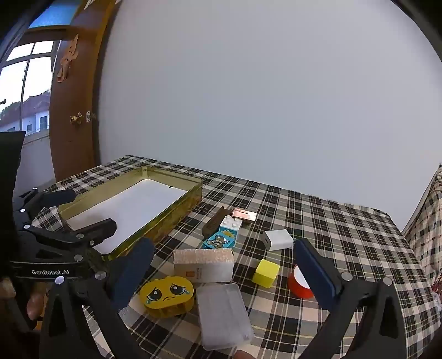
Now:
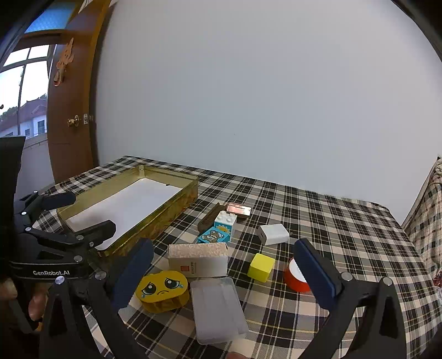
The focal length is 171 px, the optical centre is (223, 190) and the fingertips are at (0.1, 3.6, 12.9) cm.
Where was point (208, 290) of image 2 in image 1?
[213, 296]
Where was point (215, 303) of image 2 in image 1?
[221, 309]
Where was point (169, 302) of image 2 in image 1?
[174, 308]
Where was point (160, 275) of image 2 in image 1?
[165, 280]
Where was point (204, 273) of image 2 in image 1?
[209, 278]
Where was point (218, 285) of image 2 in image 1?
[223, 290]
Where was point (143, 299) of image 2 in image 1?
[148, 305]
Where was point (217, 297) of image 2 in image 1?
[222, 302]
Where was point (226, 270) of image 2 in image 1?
[231, 276]
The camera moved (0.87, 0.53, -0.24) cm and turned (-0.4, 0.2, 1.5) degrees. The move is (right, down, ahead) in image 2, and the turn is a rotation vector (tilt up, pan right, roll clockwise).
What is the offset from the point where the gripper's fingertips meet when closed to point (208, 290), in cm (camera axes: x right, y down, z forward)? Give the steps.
Same point in image 1: (213, 296)
Lens distortion: too large to triangulate
Depth ≈ 15.7 cm
Right of the camera ≈ -1.6 cm
Down from the camera ≈ 10.6 cm
Offset = (right, down, depth) - fingertips = (-1.6, 10.6, 15.7) - (0.1, 3.6, 12.9) = (-1.7, 7.0, 2.8) cm
Between the fingers? no
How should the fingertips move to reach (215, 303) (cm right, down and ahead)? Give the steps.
Same point in image 1: (221, 309)
Lens distortion: too large to triangulate
Depth ≈ 14.3 cm
Right of the camera ≈ -0.8 cm
Down from the camera ≈ 11.4 cm
Offset = (right, down, depth) - fingertips = (-0.8, 11.4, 14.3) - (0.1, 3.6, 12.9) = (-0.9, 7.8, 1.4) cm
Between the fingers? no
